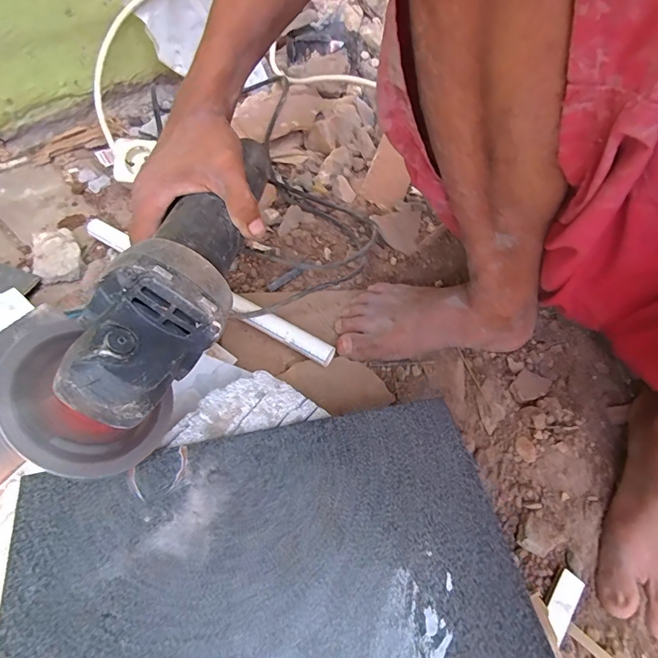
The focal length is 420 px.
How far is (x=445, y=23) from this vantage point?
0.215 meters

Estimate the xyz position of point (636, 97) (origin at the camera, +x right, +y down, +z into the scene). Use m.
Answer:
(0.138, -0.104, 0.190)

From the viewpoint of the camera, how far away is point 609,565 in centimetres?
36.1

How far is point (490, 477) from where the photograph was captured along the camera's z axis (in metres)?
0.397

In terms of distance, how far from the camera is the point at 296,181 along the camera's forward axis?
581 mm

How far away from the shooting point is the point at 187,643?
8.98 inches

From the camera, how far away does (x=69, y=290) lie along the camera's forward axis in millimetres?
473

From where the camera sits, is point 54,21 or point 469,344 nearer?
point 469,344

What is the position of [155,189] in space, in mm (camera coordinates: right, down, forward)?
(-120, -97, 294)

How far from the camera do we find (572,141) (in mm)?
231

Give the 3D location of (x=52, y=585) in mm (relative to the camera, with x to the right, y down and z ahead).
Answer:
(-154, 143, 236)

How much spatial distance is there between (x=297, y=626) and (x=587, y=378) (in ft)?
1.307

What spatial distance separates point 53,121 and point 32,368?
1.694 ft

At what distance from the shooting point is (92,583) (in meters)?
0.239

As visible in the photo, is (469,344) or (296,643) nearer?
(296,643)

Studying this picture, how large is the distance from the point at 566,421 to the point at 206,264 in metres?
0.382

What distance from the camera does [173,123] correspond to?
0.307 meters

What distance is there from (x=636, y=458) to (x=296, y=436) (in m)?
0.326

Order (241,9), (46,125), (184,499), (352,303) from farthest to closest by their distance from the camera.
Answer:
(46,125) > (352,303) > (241,9) > (184,499)

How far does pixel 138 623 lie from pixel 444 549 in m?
0.183

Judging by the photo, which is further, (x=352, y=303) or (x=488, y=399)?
(x=352, y=303)

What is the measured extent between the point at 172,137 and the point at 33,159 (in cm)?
41.4

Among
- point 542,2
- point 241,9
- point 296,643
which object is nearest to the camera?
point 542,2
